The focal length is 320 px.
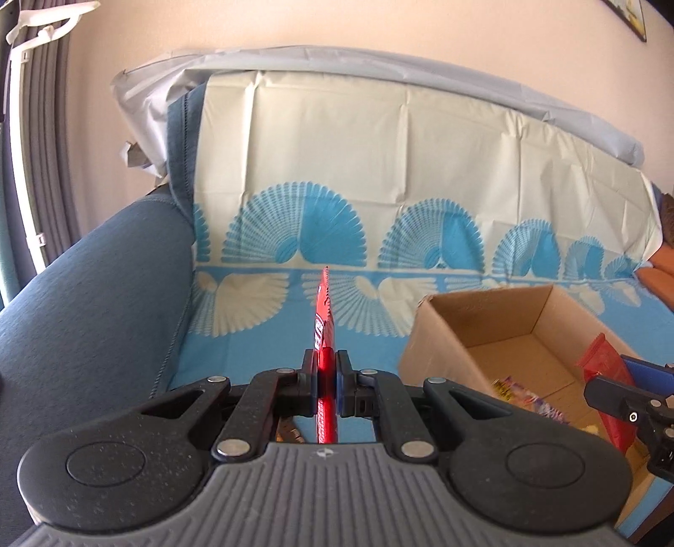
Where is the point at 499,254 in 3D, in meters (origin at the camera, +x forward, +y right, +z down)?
(0.671, 0.412, -0.066)

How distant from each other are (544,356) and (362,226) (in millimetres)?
414

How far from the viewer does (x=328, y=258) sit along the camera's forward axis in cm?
59.3

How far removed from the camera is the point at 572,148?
0.636 metres

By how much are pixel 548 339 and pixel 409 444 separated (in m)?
0.516

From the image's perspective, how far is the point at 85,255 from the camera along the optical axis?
1.005ft

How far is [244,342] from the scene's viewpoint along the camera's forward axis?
0.454m

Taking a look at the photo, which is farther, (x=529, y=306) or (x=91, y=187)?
(x=91, y=187)

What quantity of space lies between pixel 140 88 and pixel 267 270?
1.634 feet

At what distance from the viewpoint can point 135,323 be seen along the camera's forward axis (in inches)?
11.48

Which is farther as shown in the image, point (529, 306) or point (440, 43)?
point (440, 43)

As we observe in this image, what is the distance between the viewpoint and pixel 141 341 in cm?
29.4

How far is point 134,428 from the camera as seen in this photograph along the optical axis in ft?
0.200

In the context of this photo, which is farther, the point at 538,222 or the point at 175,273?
the point at 538,222

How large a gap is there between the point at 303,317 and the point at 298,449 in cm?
46.0

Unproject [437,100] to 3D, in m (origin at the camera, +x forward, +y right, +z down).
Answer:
(0.563, 0.235, -0.390)

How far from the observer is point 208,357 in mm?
421
